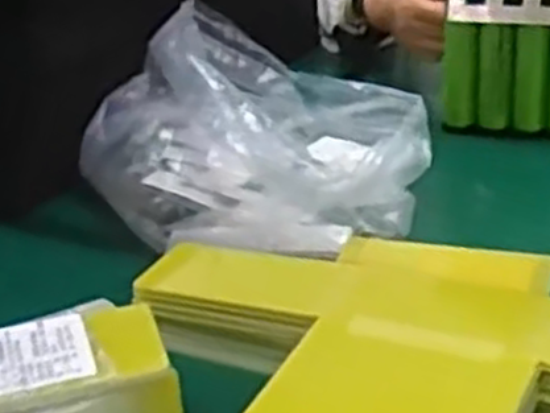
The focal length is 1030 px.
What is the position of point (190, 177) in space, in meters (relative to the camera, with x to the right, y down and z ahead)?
(-0.072, -0.024, 0.870)

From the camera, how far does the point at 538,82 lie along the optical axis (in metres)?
0.98

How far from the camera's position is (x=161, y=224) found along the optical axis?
0.83m

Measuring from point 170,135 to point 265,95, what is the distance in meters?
0.15

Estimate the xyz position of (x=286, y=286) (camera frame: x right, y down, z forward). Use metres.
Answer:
(0.008, 0.052, 0.664)

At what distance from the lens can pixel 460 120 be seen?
1016 mm

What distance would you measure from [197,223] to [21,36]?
0.879ft

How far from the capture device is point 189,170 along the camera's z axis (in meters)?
0.87

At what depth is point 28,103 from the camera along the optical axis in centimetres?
97.3

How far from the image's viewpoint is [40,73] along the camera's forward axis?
3.175 ft

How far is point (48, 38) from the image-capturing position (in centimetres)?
96.1

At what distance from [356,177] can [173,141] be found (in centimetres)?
19.6

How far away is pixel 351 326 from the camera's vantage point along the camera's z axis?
61.9cm

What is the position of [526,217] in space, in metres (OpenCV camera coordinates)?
(0.226, 0.010, 0.928)

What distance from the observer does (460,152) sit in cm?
99.0
